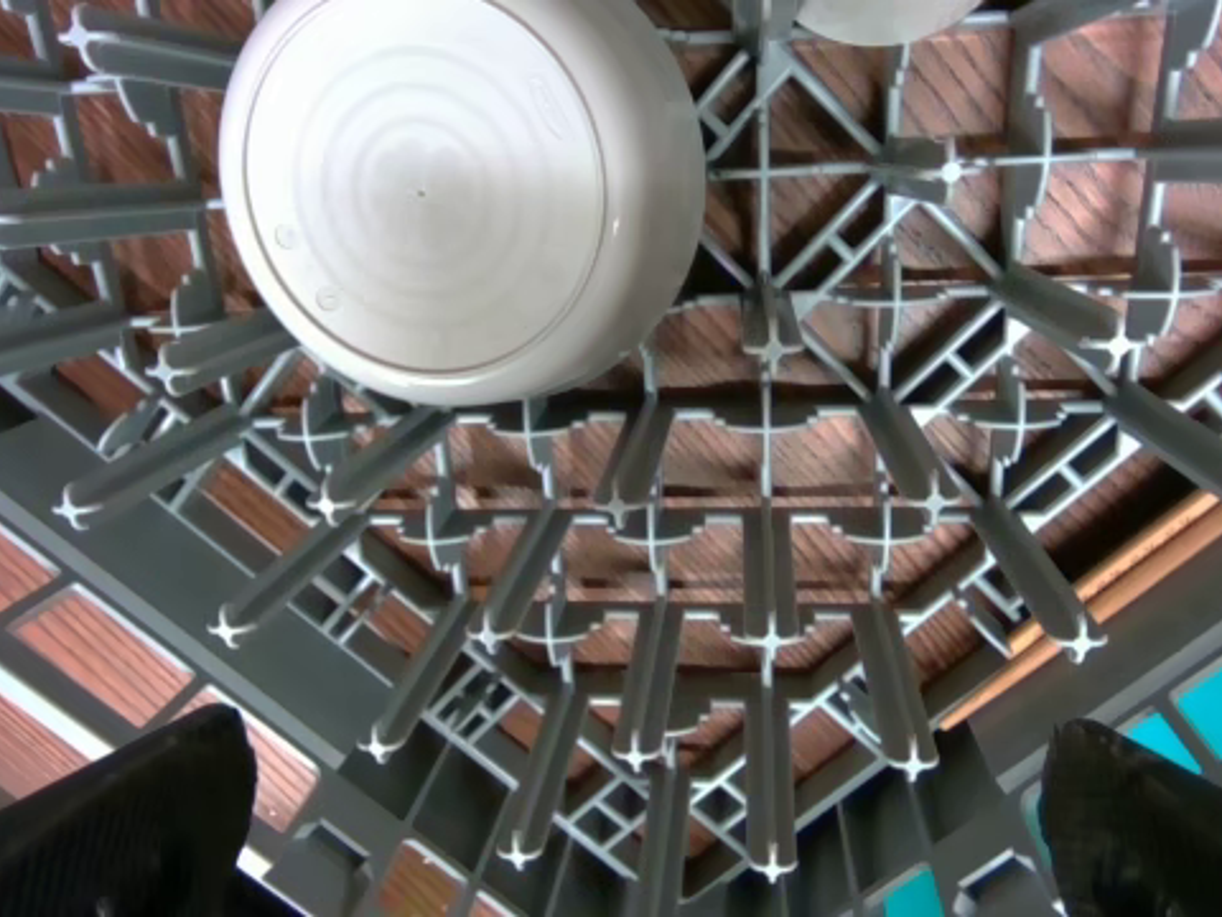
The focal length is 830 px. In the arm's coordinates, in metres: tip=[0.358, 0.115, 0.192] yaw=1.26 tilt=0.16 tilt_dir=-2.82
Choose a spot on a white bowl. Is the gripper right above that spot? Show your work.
White bowl: pixel (464, 156)
Spot straight below the gripper: (704, 379)
Error right in the picture ~ -0.050 m
Error up in the picture ~ 0.067 m
Picture right, in the arm's axes = (cos(yaw), sin(yaw)) = (cos(1.26), sin(1.26)) = (0.306, 0.952)
Picture up, in the arm's axes = (-sin(yaw), cos(yaw)) = (-0.952, 0.306)
Move = error right * picture right + error up * picture up = -0.050 * (0.306, 0.952) + 0.067 * (-0.952, 0.306) = (-0.079, -0.027) m
Goal = tip + move = (0.358, 0.115) + (-0.079, -0.027) = (0.279, 0.088) m
Distance to move = sqrt((-0.079)**2 + (-0.027)**2) = 0.083 m
Lined up (within 0.02 m)? 0.083 >= 0.02, so no
